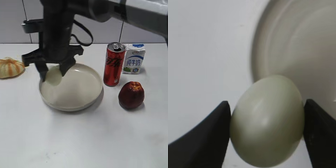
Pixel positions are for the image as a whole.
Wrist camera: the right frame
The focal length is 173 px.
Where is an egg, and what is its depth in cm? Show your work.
Position in the image: (267, 120)
Endpoints: (230, 121), (304, 121)
Size in the image = 304 - 230 = 74 px
Physical size ~ 4.6 cm
Distance = focal length * physical size / size in the image = 173 * 4.6 / 74 = 10.8 cm
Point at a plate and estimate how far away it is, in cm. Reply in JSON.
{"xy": [322, 46], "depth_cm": 18.7}
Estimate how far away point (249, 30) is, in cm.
20.7
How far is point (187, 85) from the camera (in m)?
0.25
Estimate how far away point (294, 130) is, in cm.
10.4
